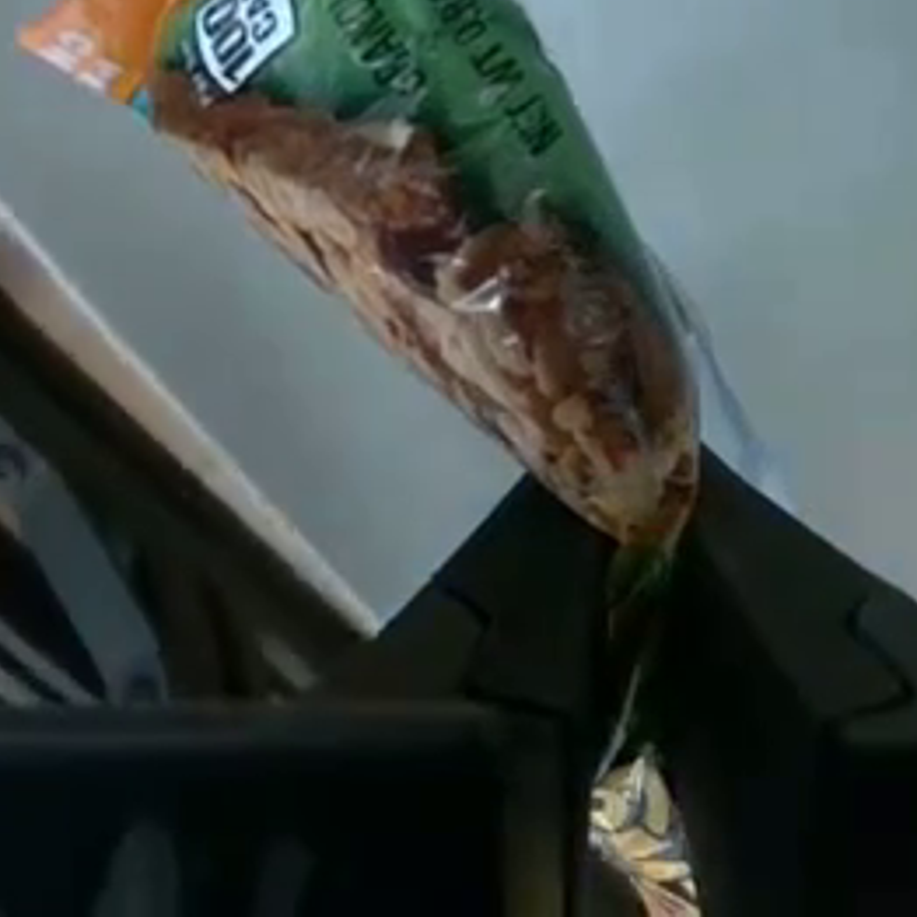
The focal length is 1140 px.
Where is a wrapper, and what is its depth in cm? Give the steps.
Location: (295, 22)
Edges: (325, 289), (538, 39)
Apparent span = √((538 − 325)² + (289 − 39)²) = 328 px
Physical span ≈ 2.7 cm
Distance from the camera = focal length × physical span ÷ apparent span = 1140 × 2.7 ÷ 328 = 9.4 cm
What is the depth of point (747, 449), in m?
0.238
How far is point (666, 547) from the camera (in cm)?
8.5
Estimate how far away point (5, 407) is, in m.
0.235
